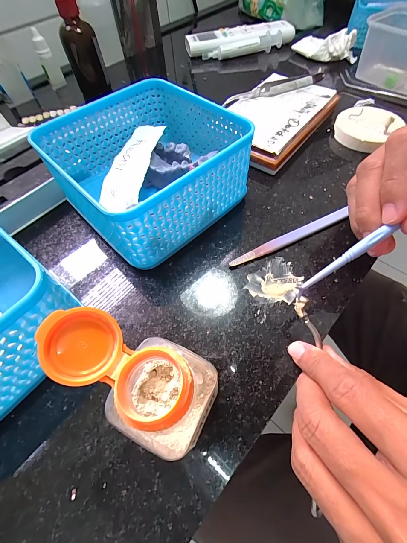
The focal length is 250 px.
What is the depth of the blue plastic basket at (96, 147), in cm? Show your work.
Edges: (98, 234), (248, 119)
True span ~ 16.0 cm
Span in pixels = sqrt((248 - 98)**2 + (234 - 119)**2) = 189 px
Depth = focal length * true span / span in pixels = 250 * 16.0 / 189 = 21.2 cm
